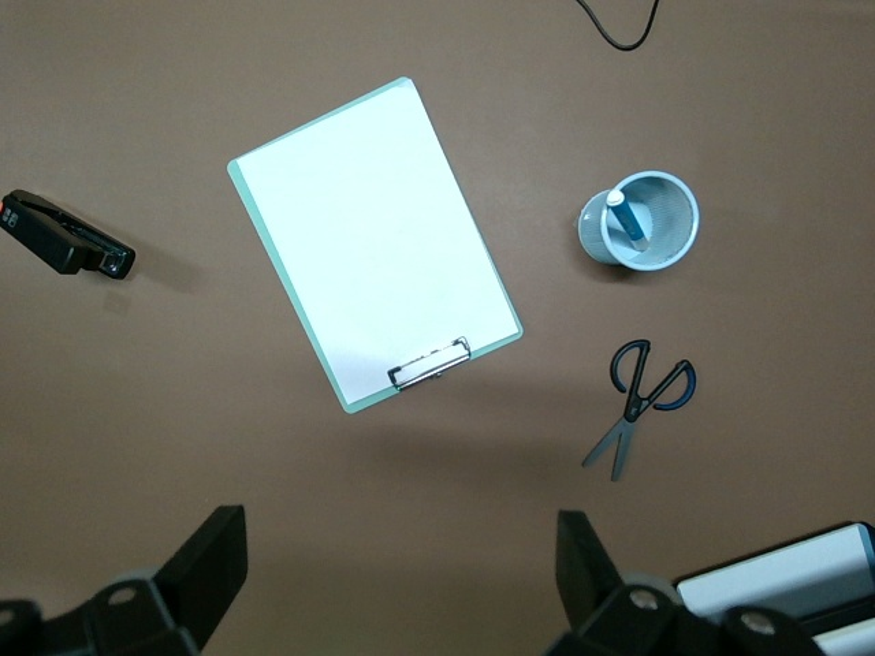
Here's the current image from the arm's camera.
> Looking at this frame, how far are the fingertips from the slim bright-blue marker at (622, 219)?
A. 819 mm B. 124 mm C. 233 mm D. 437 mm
D. 437 mm
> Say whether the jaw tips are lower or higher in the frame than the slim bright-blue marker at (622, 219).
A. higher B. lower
B. lower
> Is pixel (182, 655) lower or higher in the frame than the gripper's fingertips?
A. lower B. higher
A. lower
